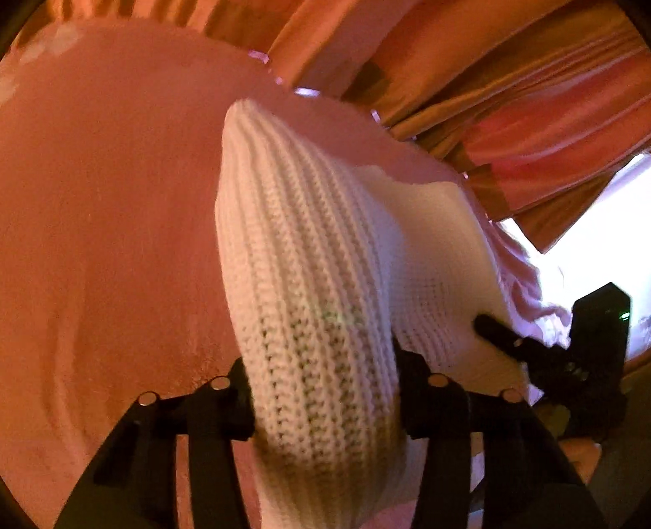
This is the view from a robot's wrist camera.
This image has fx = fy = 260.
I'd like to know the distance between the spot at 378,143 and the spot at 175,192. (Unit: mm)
304 mm
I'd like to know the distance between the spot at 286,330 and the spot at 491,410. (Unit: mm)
73 mm
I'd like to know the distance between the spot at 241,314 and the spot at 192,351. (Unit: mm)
66 mm
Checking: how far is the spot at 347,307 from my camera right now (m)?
0.084 m
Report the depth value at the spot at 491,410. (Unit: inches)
2.4 in
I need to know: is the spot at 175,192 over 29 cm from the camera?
no
